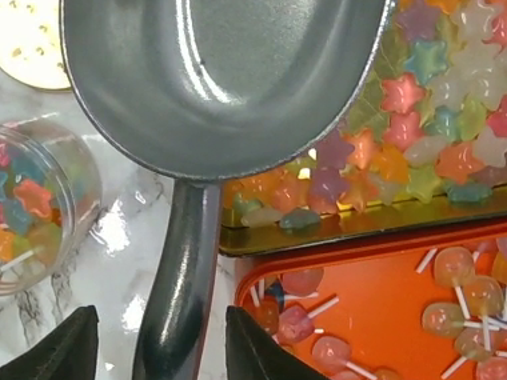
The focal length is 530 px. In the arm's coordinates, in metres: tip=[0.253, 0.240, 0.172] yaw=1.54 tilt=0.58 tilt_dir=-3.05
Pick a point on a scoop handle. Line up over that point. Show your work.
Scoop handle: at (171, 340)
Where the gripper would land: (161, 320)
Offset right in the image: about 0.004 m
Offset up in the image: about -0.003 m
Image right, in the arm's axes = (cos(yaw), sin(yaw)) = (cos(1.54), sin(1.54)) = (0.031, 1.000)
Image up, in the arm's axes = (-sin(yaw), cos(yaw)) = (-1.000, 0.031)
Move = offset right * image right + offset up * image up = 0.004 * (0.031, 1.000) + (-0.003) * (-1.000, 0.031) = (0.003, 0.004) m
New position = tip + move = (0.253, 0.240) + (0.003, 0.004) = (0.256, 0.244) m
Length of the move = sqrt(0.003^2 + 0.004^2) = 0.005 m
Lined up to begin with (within 0.02 m)? 0.005 < 0.02, so yes
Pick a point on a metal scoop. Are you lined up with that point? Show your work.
Metal scoop: at (222, 44)
Where the gripper would land: (161, 320)
Offset right in the image: about 0.017 m
Offset up in the image: about 0.075 m
Image right, in the arm's axes = (cos(yaw), sin(yaw)) = (cos(1.54), sin(1.54)) = (0.031, 1.000)
Image up, in the arm's axes = (-sin(yaw), cos(yaw)) = (-1.000, 0.031)
Move = offset right * image right + offset up * image up = 0.017 * (0.031, 1.000) + 0.075 * (-1.000, 0.031) = (-0.074, 0.019) m
New position = tip + move = (0.253, 0.240) + (-0.074, 0.019) = (0.179, 0.259) m
Length of the move = sqrt((-0.074)^2 + 0.019^2) = 0.076 m
Lined up (within 0.02 m)? 0.076 >= 0.02, so no
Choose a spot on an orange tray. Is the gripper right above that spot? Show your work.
Orange tray: at (372, 275)
Where the gripper would land: (161, 320)
Offset right in the image: about 0.104 m
Offset up in the image: about -0.040 m (measured in the arm's xy plane; from this camera angle, the point appears above the landing spot)
Image right, in the arm's axes = (cos(yaw), sin(yaw)) = (cos(1.54), sin(1.54)) = (0.031, 1.000)
Image up, in the arm's axes = (-sin(yaw), cos(yaw)) = (-1.000, 0.031)
Move = offset right * image right + offset up * image up = 0.104 * (0.031, 1.000) + (-0.040) * (-1.000, 0.031) = (0.043, 0.103) m
New position = tip + move = (0.253, 0.240) + (0.043, 0.103) = (0.296, 0.343) m
Length of the move = sqrt(0.043^2 + 0.103^2) = 0.112 m
Lined up (within 0.02 m)? 0.112 >= 0.02, so no
